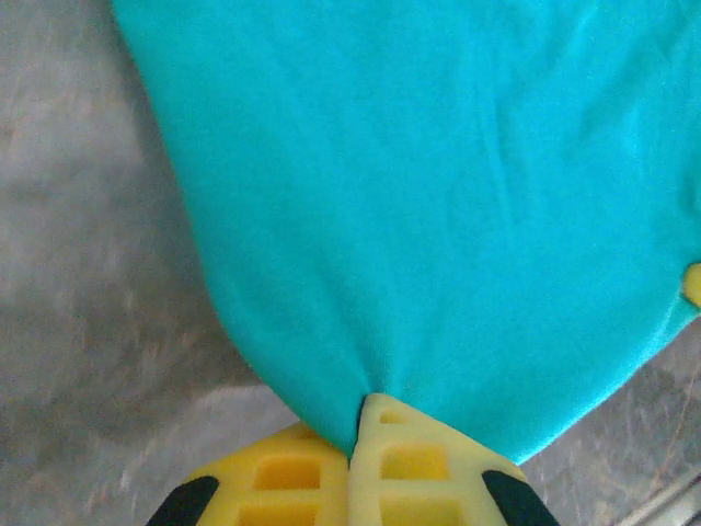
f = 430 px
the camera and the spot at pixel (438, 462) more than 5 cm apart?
yes
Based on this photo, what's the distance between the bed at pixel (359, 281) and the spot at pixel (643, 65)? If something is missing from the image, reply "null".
null
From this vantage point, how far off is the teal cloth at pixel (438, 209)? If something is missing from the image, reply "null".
The camera is separated from the teal cloth at pixel (438, 209) by 14.0 cm.
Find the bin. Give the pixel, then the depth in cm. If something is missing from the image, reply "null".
null
